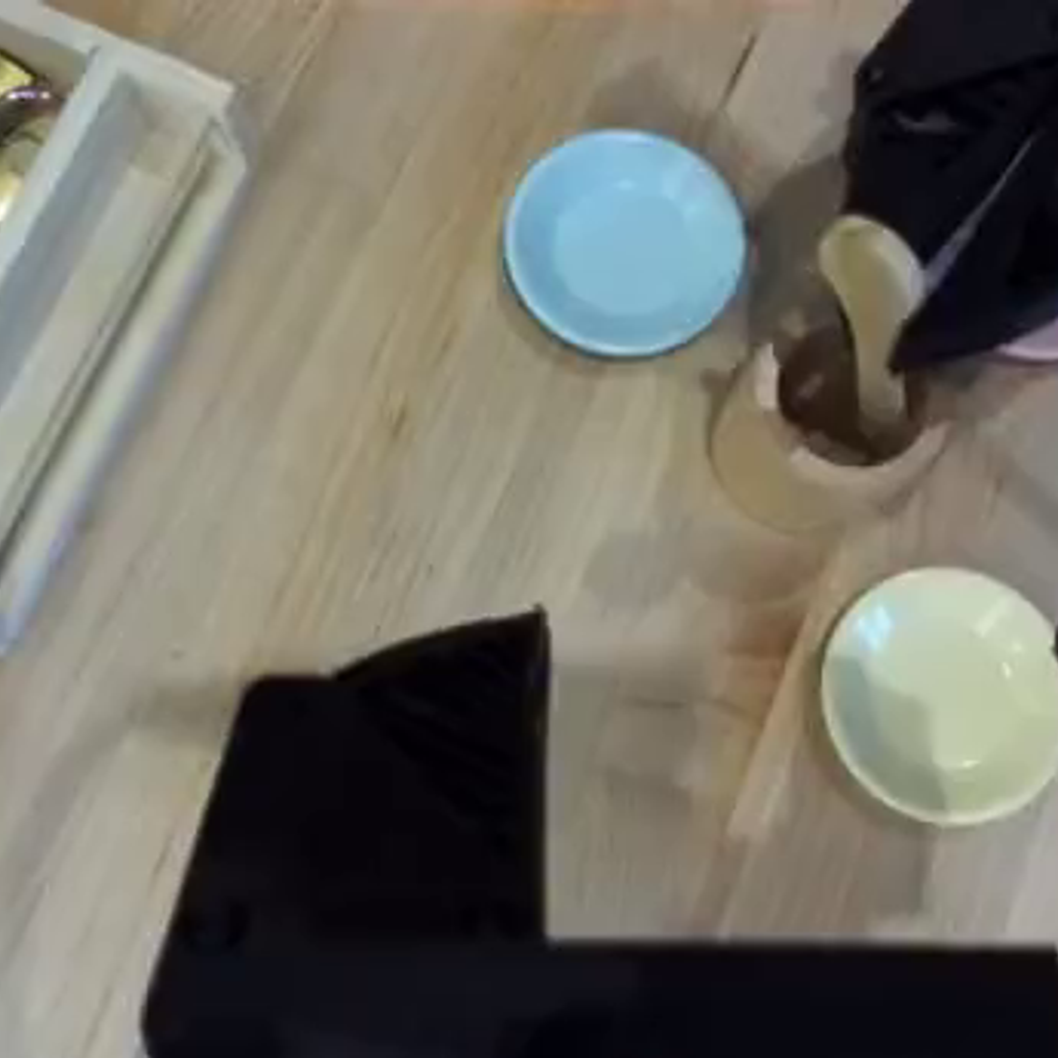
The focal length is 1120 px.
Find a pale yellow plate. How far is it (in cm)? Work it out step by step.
Pixel: (949, 700)
Edge pixels: (904, 573), (987, 820)
Size in the image = √((987 - 904)² + (820 - 573)²) = 261 px
Physical size ≈ 7.9 cm
Depth = focal length × physical size / size in the image = 1120 × 7.9 / 261 = 33.9 cm
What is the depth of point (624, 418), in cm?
36.7
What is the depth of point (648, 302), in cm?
37.0
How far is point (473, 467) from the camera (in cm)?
36.2
